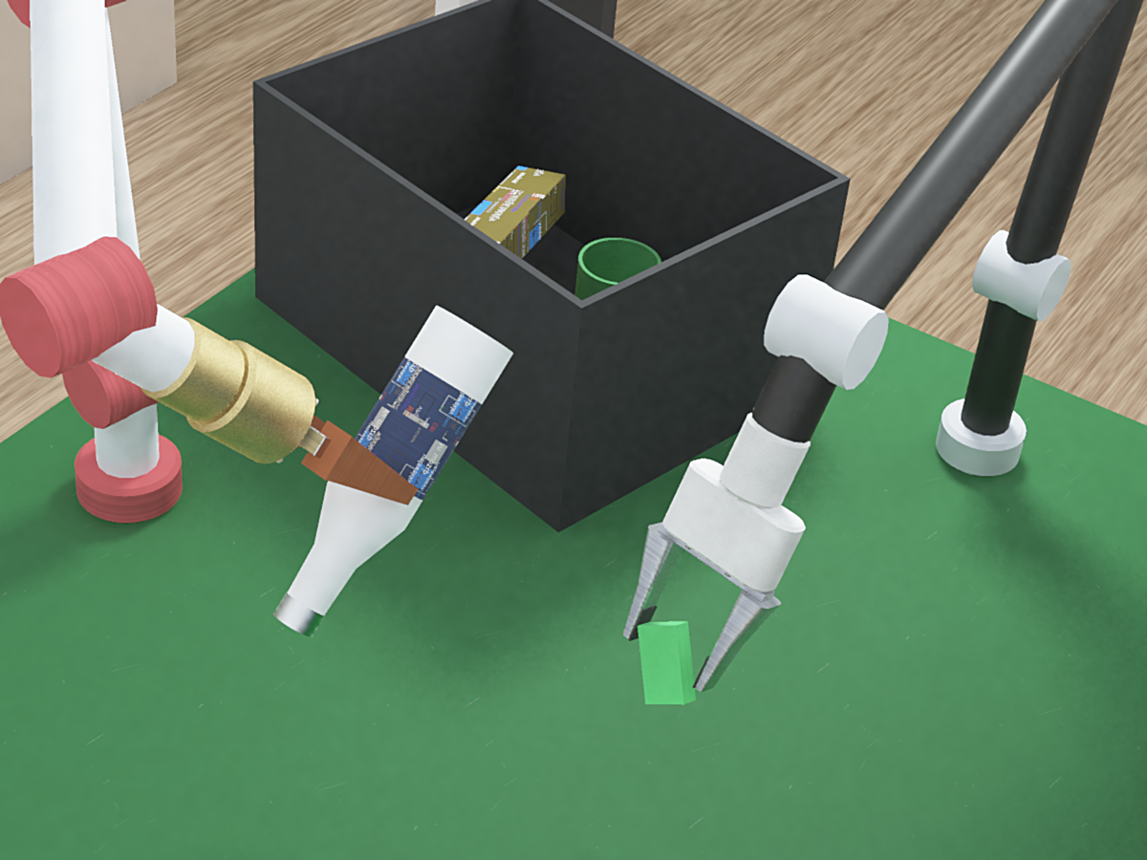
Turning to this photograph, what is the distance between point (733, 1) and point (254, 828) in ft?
8.79

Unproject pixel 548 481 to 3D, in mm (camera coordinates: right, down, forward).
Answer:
(-20, 40, 1735)

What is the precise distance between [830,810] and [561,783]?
0.622 feet

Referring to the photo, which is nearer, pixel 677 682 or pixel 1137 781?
pixel 677 682

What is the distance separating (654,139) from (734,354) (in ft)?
0.80

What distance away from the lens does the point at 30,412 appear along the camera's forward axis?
2.87 m

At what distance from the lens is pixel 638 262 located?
1950 millimetres

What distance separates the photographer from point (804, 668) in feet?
5.43

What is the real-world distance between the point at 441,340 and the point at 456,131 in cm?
62.9

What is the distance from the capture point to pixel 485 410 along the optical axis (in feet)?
5.78

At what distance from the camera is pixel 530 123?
81.04 inches

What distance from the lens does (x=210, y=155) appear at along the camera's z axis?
3383mm

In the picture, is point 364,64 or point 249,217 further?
point 249,217

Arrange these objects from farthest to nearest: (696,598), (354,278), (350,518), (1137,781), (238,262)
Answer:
(238,262) → (354,278) → (696,598) → (1137,781) → (350,518)

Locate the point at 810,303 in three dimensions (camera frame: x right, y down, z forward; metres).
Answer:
(0.148, -0.079, 1.379)

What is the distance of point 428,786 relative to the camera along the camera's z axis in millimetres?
1534

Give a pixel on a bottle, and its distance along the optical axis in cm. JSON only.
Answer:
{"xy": [406, 445], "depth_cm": 143.7}

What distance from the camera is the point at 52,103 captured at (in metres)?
1.37
